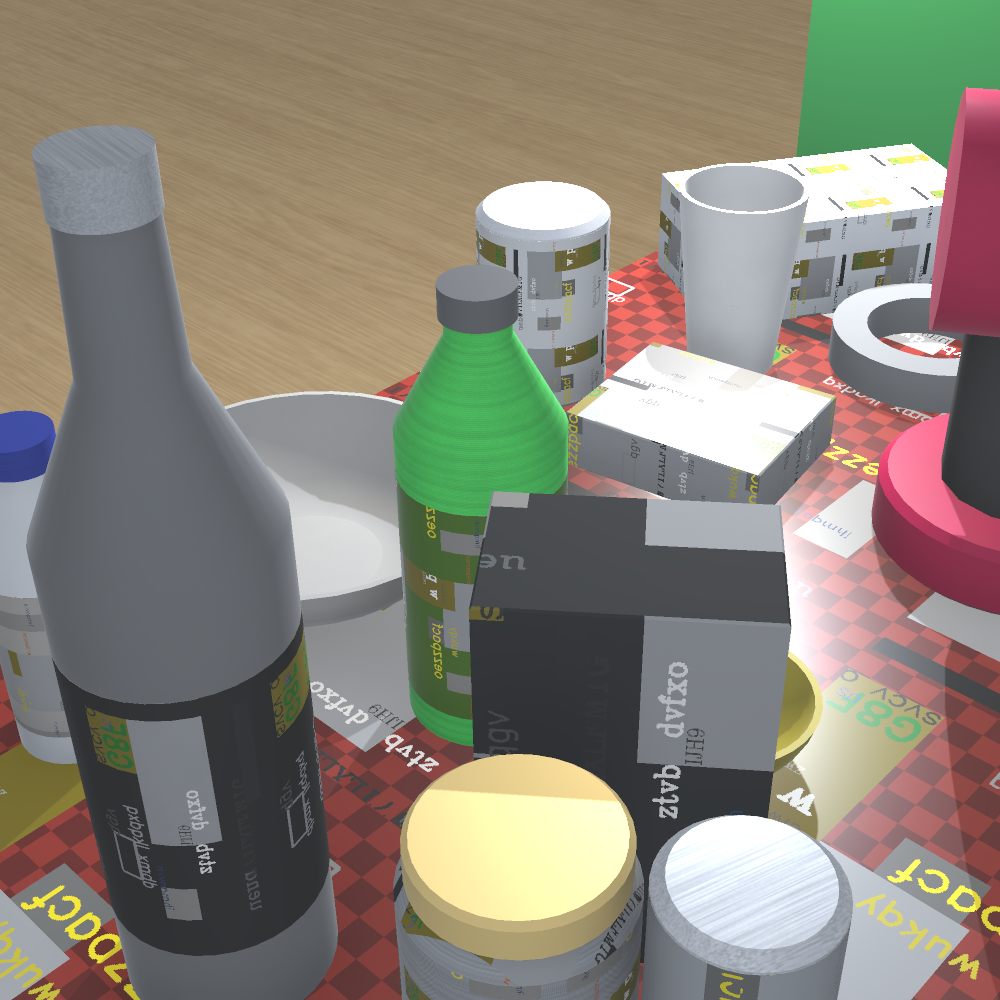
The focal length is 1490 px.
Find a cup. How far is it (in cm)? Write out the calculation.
Position in the image: (739, 259)
Opposite edges: (682, 251), (791, 275)
Size in pixels = √((791 − 682)² + (275 − 251)²) = 112 px
Actual size ≈ 6.2 cm
Depth = focal length × actual size / size in pixels = 1490 × 6.2 / 112 = 82.5 cm
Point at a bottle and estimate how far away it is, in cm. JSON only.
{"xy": [453, 471], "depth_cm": 54.5}
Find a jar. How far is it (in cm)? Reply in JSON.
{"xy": [518, 886], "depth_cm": 39.1}
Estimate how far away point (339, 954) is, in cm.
53.5
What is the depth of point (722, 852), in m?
0.40
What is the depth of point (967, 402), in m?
0.68
